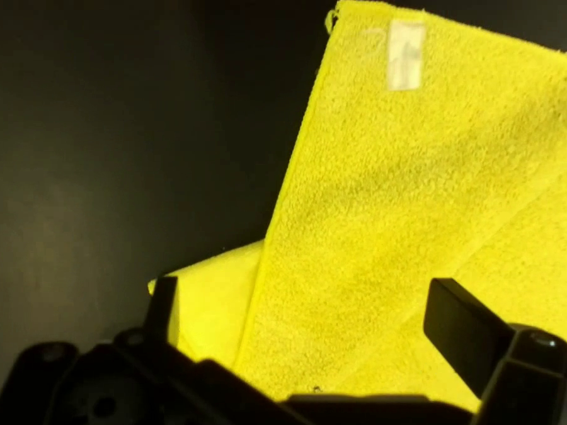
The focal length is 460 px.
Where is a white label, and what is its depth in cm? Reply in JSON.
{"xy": [406, 56], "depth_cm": 26.9}
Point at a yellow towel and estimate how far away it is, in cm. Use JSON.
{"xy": [429, 189], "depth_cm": 27.6}
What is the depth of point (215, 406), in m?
0.085
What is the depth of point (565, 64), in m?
0.253
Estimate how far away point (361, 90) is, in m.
0.277
